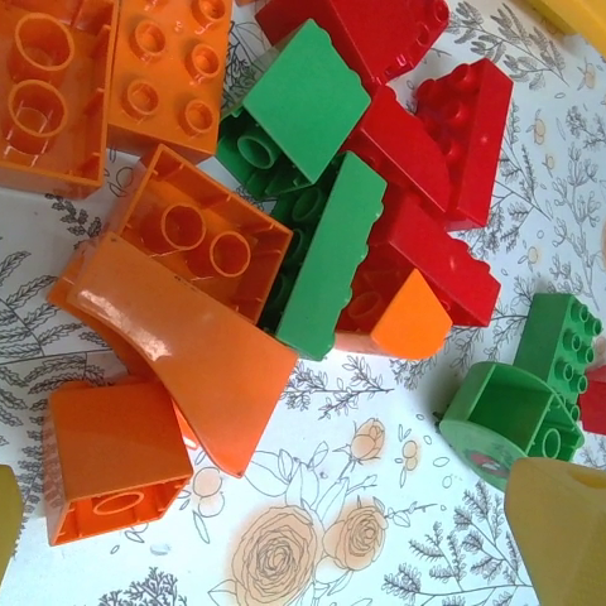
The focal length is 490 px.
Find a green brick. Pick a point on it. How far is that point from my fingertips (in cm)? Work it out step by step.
Where the fingertips would meet: at (262, 483), depth ≈ 9.4 cm
Green brick: at (301, 104), depth ≈ 14.2 cm
Forward = object depth − fingertip depth = 14.2 − 9.4 = 4.8 cm
Right of the fingertips ≈ 1.2 cm
Down from the fingertips ≈ -9.2 cm
Straight-line distance = √(forward² + right² + down²) = √(4.8² + 1.2² + (-9.2)²) = 10.4 cm
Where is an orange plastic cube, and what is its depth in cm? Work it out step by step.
Position in the image: (171, 43)
Edges: (113, 69), (222, 82)
Size in pixels = √((222 − 113)² + (82 − 69)²) = 110 px
Actual size ≈ 3.1 cm
Depth = focal length × actual size ÷ size in pixels = 490 × 3.1 ÷ 110 = 13.8 cm
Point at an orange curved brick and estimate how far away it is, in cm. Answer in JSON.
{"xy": [225, 371], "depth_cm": 12.9}
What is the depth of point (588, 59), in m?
0.29
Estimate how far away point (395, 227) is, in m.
0.16
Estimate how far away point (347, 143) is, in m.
0.16
